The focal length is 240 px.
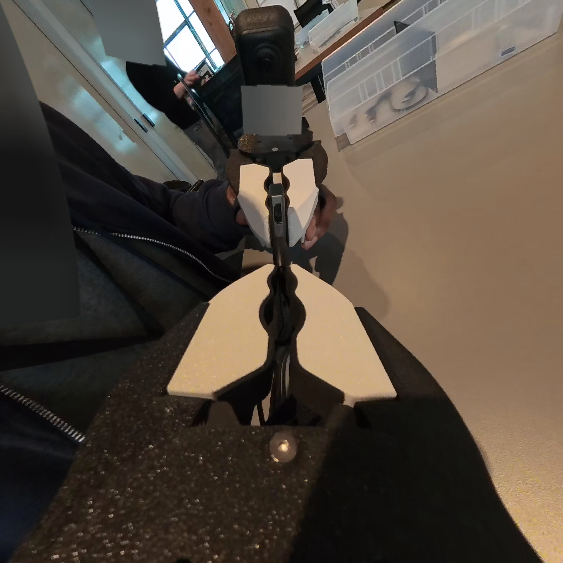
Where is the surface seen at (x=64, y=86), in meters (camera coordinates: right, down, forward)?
(-1.957, -1.766, 2.134)

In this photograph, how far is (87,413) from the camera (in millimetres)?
170

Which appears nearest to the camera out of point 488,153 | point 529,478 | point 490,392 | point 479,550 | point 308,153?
point 479,550

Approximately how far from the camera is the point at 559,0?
0.909 feet

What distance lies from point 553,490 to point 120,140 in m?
3.372

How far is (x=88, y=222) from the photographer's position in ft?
0.721

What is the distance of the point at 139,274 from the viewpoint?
239 millimetres

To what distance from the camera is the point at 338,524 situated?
41 millimetres

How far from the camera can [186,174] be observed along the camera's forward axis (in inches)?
122.38

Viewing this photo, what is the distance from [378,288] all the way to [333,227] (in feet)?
0.388

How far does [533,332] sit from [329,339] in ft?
0.488

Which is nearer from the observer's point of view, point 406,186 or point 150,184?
point 406,186

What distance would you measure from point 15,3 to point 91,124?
0.977 metres

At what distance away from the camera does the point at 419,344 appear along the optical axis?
17.1 centimetres

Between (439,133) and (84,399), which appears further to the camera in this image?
(439,133)

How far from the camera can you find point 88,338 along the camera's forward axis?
19.0 cm

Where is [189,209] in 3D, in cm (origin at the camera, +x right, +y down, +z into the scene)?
(-13.7, -10.8, 35.3)

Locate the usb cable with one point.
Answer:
(282, 317)
